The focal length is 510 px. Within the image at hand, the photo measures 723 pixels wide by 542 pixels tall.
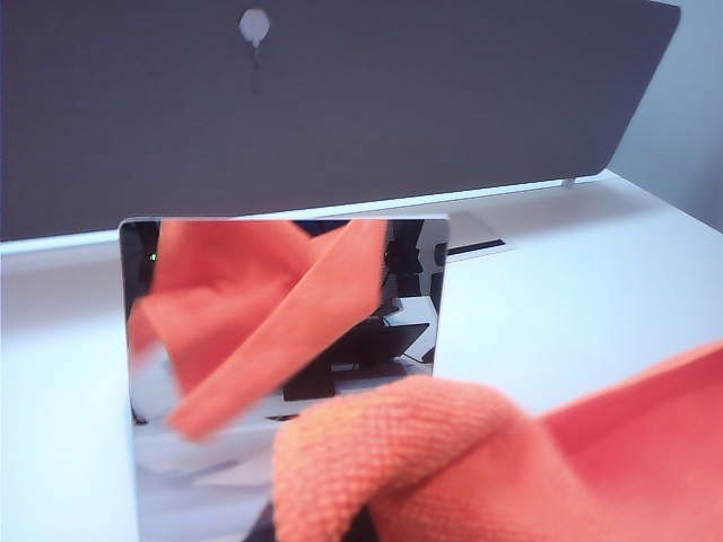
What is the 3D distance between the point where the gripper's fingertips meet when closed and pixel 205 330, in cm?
21.2

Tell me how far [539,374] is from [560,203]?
49.6cm

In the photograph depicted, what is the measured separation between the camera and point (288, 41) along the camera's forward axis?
21.61 inches

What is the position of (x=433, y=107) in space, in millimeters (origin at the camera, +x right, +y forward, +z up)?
(86, 713, 229)

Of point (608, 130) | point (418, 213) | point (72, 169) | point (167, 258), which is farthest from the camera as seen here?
point (608, 130)

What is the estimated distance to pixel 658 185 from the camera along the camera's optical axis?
1.210 metres

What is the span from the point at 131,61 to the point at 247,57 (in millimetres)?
114

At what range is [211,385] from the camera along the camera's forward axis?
0.301m

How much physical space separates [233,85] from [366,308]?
341mm

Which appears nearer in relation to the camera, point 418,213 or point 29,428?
point 29,428

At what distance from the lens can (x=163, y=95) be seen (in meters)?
0.516

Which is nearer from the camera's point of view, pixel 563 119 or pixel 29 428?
pixel 29 428

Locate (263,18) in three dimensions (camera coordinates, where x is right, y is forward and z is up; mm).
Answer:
(-109, 522, 257)

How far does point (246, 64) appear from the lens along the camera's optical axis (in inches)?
21.32

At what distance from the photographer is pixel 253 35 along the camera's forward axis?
0.527 m

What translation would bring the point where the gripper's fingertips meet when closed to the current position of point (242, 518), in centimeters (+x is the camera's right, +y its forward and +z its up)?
(-8.0, 26.4, -13.4)

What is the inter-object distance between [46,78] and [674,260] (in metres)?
0.921

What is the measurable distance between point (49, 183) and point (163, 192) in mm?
110

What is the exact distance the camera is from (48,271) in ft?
1.756

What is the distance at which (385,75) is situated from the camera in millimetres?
639

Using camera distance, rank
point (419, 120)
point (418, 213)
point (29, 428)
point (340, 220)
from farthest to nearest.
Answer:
point (418, 213) > point (419, 120) > point (29, 428) > point (340, 220)

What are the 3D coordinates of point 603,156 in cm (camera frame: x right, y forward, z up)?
(46.6, 103.2, 23.2)

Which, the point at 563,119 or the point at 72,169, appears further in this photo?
the point at 563,119

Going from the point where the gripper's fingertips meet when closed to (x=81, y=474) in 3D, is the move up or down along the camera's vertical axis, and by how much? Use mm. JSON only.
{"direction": "down", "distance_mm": 110}

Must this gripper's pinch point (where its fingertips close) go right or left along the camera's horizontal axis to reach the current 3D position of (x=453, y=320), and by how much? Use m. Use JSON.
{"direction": "right", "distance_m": 0.108}

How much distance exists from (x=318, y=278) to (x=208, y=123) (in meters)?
0.334

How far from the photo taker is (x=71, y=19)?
43.8 cm
